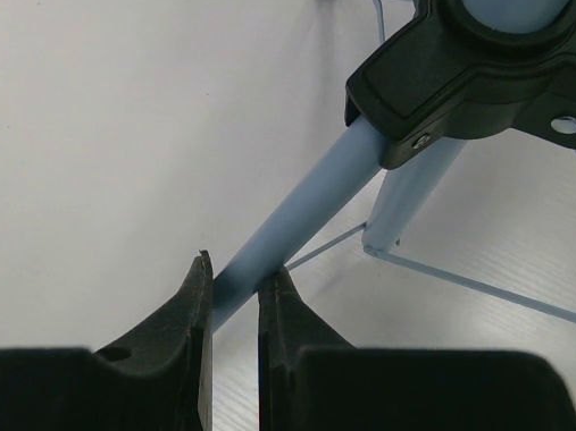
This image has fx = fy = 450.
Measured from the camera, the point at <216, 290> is 0.127 meters away.
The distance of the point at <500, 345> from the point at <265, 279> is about 0.229 meters.
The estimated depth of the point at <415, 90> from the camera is 0.095 meters.
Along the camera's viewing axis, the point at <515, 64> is 0.094 meters out.
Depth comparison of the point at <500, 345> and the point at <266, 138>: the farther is the point at <266, 138>.
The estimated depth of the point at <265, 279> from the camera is 0.125 meters.
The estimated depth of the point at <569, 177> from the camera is 0.322 meters.
